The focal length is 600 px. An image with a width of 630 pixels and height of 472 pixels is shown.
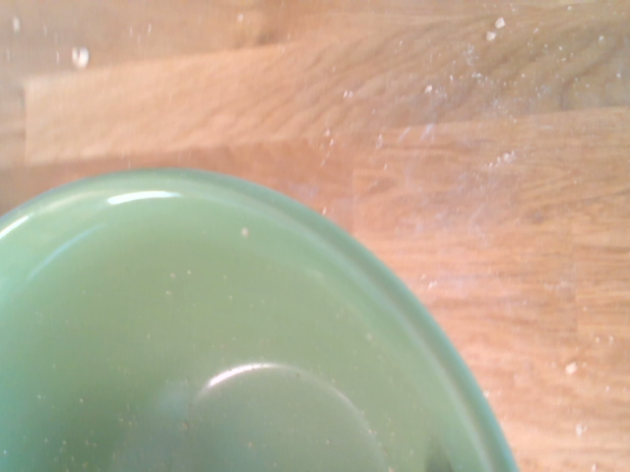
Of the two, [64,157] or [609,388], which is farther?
[64,157]

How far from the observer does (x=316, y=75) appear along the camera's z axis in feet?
1.006

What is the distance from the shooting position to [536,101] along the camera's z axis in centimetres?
27.5

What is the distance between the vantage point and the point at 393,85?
0.294 m

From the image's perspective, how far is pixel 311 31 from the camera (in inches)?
12.21

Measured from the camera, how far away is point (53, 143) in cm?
34.4

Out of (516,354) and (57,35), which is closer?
(516,354)

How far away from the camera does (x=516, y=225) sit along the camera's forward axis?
0.886 feet

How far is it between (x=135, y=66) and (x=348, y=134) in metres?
0.130

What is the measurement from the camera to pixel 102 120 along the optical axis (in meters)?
0.336

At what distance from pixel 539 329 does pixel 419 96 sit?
121mm

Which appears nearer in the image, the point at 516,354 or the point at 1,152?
the point at 516,354

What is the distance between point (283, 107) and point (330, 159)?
0.038 metres

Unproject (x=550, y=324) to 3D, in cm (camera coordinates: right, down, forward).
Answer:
(10.2, 4.1, 26.1)

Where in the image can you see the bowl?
(196,354)

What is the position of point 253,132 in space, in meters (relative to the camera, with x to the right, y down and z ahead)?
(-0.033, -0.051, 0.312)

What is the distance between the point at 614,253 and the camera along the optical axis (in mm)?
258

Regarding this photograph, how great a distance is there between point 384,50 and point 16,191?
223 mm
